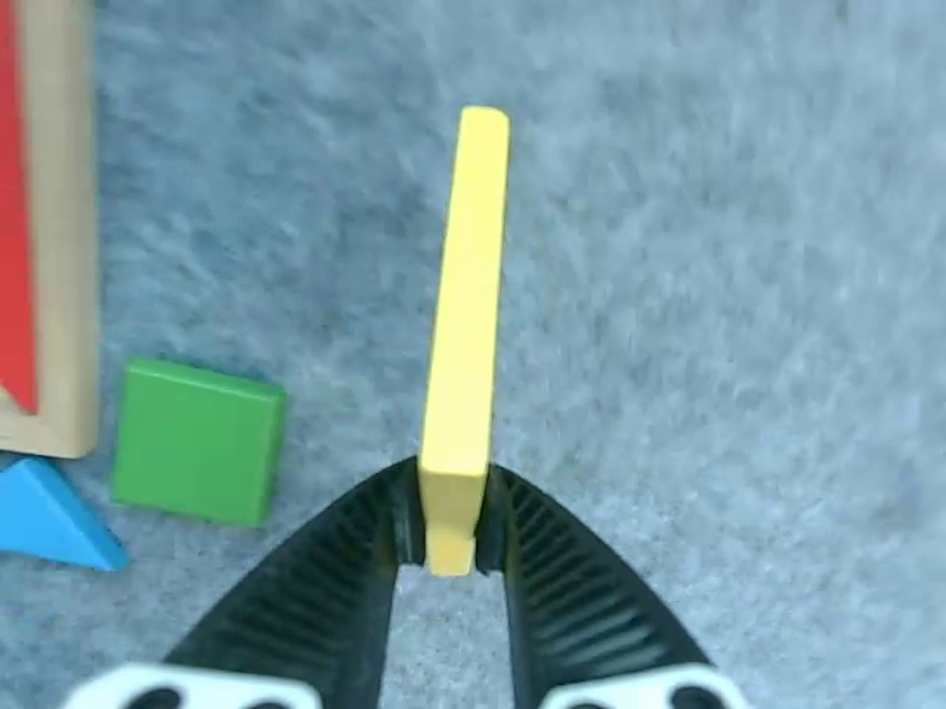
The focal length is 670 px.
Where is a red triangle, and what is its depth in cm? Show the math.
Pixel: (18, 331)
Edge pixels: (18, 70), (18, 402)
Span in the image = 402 - 70 = 332 px
True span ≈ 7.0 cm
Depth = focal length × true span / span in the image = 670 × 7.0 / 332 = 14.1 cm
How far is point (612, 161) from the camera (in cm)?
14.5
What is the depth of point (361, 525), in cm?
10.2
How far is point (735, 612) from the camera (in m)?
0.175
